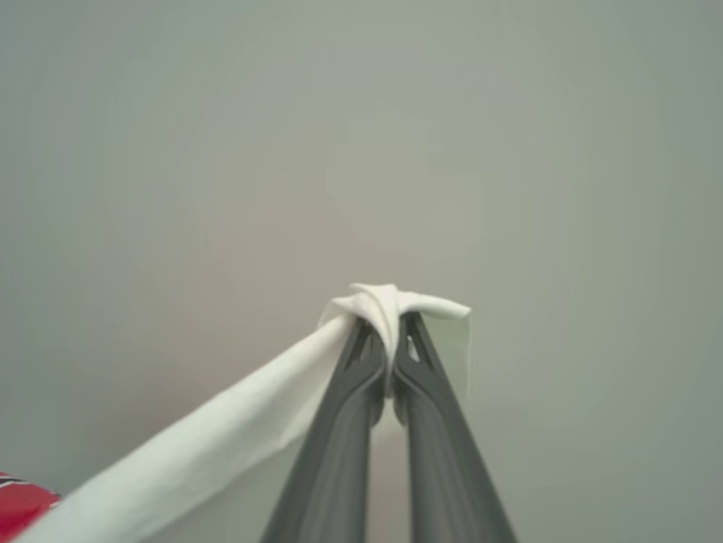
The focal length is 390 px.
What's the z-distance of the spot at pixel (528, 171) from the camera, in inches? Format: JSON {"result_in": 11.3}
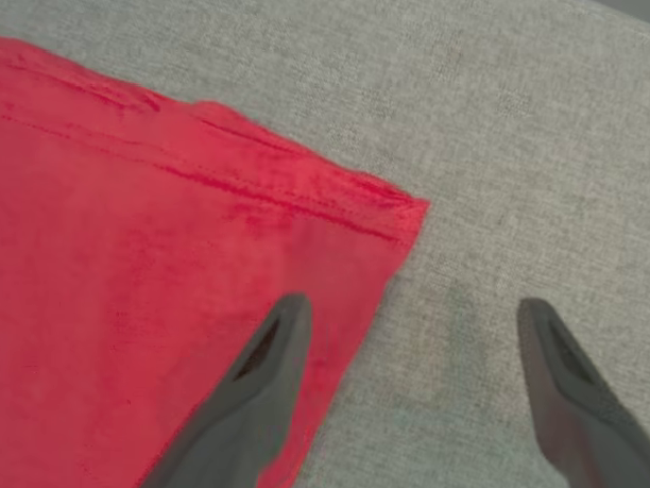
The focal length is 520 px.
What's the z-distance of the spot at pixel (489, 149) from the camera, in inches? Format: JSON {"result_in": 6.7}
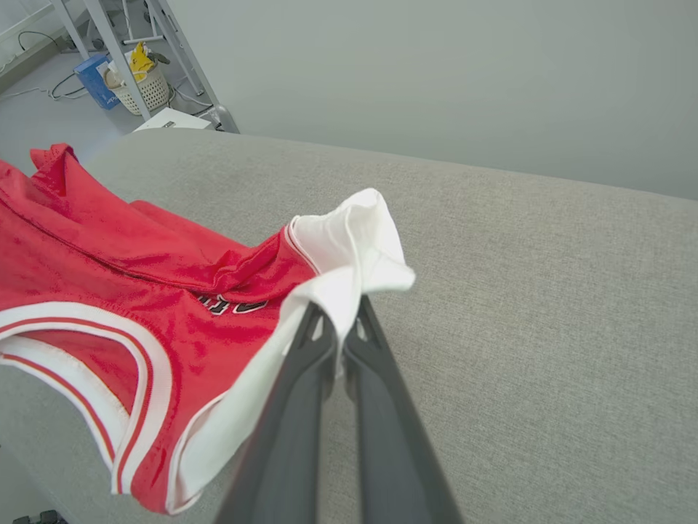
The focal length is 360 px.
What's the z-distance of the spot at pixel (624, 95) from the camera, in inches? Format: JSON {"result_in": 18.3}
